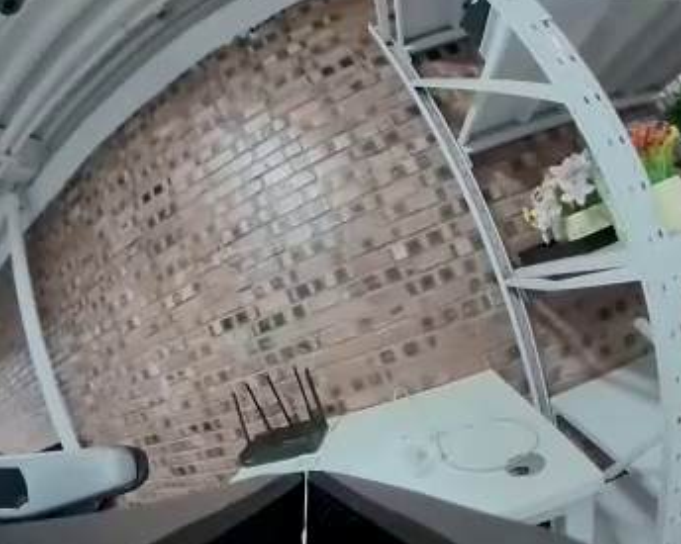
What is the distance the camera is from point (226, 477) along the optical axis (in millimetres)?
1004

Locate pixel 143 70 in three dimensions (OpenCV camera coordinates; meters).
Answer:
(-0.924, -1.041, 1.193)

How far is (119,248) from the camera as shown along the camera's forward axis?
3.859 ft

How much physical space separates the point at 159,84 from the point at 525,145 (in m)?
1.510

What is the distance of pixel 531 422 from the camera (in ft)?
1.620

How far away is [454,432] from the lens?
1.886 feet

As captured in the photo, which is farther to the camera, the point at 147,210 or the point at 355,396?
the point at 147,210

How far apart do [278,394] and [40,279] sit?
5.582ft

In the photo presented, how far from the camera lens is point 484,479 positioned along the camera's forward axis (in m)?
0.386

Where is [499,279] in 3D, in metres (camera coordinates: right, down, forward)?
(0.465, 0.012, 0.833)

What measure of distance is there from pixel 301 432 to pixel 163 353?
0.730 meters

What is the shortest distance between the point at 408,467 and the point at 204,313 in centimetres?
89.9

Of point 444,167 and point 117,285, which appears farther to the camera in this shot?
point 117,285

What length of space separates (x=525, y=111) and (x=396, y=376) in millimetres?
892

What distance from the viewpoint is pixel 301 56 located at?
1052mm

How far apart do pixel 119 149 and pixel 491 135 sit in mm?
1556

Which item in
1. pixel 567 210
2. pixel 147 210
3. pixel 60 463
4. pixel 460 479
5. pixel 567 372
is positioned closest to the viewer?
pixel 60 463

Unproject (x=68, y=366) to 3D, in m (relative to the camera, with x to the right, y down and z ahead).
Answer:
(-1.545, 0.481, 1.239)

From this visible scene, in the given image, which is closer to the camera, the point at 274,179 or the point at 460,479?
the point at 460,479

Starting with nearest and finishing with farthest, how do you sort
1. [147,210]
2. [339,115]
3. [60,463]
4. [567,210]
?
[60,463] < [567,210] < [339,115] < [147,210]

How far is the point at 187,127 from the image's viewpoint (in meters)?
1.133

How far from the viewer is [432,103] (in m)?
0.890

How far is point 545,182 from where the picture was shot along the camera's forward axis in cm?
62.1
